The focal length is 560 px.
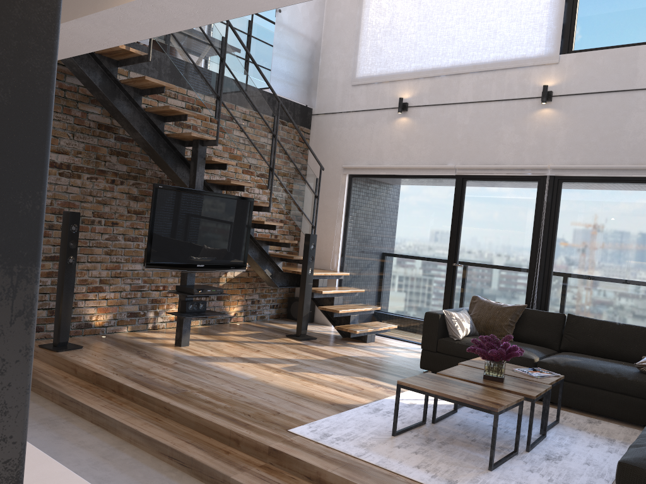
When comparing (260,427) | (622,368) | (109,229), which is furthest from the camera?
(109,229)

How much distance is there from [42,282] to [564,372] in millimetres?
4590

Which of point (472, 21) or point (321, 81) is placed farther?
point (321, 81)

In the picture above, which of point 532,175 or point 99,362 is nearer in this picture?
point 99,362

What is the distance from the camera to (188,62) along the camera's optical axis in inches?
195

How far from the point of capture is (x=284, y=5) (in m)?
2.50

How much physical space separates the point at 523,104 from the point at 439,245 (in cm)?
181

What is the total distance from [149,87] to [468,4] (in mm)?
3783

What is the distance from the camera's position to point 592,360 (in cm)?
468

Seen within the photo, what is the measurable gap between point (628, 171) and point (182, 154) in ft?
14.2

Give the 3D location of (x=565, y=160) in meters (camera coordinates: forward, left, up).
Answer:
(5.72, -2.48, 0.92)

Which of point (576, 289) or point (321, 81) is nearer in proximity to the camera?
point (576, 289)

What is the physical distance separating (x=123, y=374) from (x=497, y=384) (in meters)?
2.74

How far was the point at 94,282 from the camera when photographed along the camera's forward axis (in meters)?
5.50

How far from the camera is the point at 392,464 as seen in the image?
9.95 ft

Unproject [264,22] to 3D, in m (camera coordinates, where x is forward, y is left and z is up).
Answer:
(8.57, 0.90, 3.50)

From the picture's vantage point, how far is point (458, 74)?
21.3 ft

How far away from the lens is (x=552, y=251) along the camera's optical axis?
19.1 feet

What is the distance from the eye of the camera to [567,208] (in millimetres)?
5777

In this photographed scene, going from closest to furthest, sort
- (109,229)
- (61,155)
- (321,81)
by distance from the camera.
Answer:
(61,155) < (109,229) < (321,81)

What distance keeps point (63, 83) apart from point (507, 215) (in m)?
4.66

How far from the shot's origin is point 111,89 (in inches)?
195

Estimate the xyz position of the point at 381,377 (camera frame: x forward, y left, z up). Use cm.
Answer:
(495, -52, -113)
